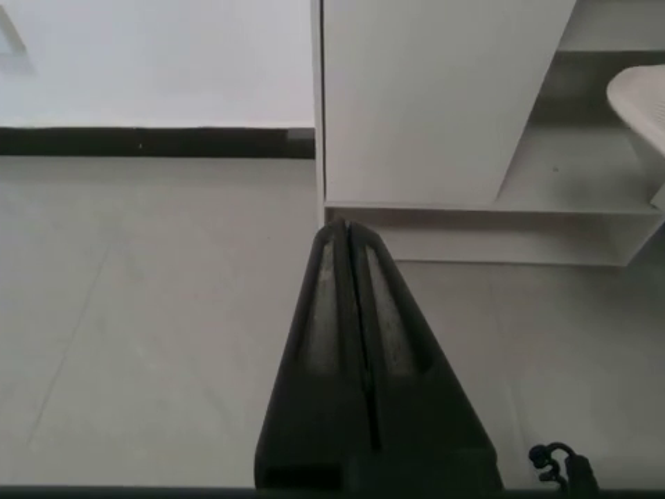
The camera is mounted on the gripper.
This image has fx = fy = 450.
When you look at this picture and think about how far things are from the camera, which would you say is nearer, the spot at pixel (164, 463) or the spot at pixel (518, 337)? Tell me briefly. Looks like the spot at pixel (164, 463).
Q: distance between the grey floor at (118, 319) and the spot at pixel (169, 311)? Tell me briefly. I get 0.075 m.
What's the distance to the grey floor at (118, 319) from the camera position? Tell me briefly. Roughly 0.641 m.
